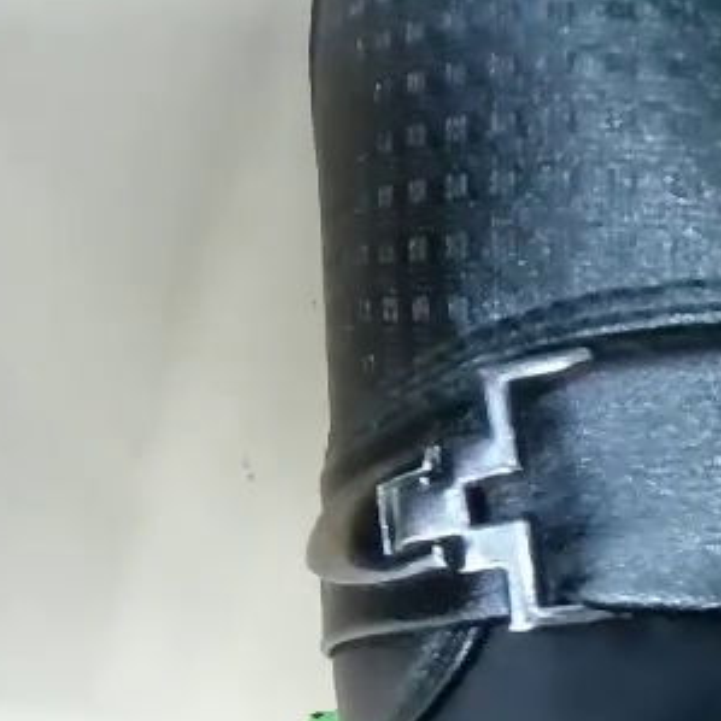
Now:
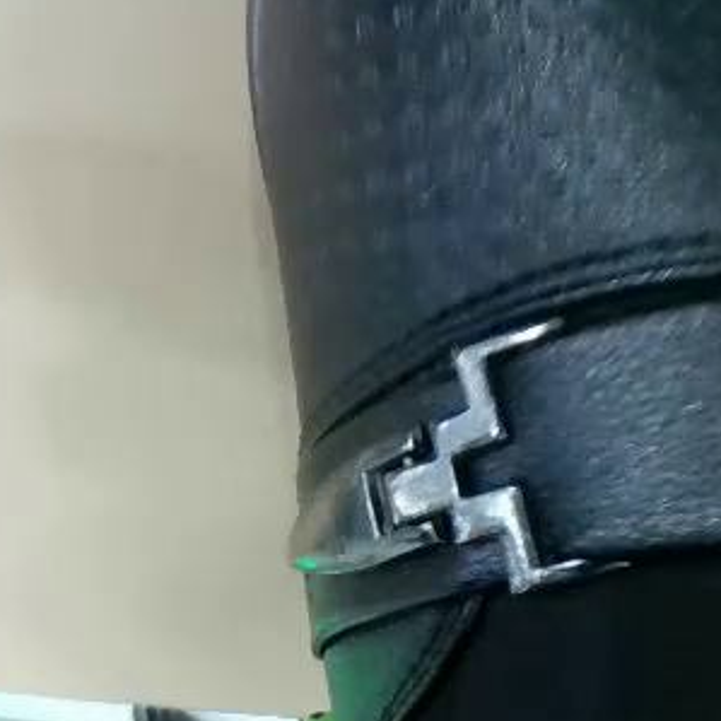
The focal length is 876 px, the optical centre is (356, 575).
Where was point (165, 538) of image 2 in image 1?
out of view
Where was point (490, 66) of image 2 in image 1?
moved
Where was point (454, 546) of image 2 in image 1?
moved
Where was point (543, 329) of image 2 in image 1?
moved
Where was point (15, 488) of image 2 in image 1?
out of view
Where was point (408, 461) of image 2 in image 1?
moved
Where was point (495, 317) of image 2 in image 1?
moved
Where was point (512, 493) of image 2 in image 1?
moved
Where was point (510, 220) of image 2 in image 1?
moved
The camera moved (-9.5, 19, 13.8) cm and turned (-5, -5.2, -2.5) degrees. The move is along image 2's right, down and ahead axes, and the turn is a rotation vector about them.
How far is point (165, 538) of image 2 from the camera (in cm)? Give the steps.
Same point in image 1: out of view, so can't triangulate
Estimated depth ~ 22.1 cm
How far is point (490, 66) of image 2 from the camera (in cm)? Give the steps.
Same point in image 1: it moved, so can't triangulate
Estimated depth ~ 7.4 cm
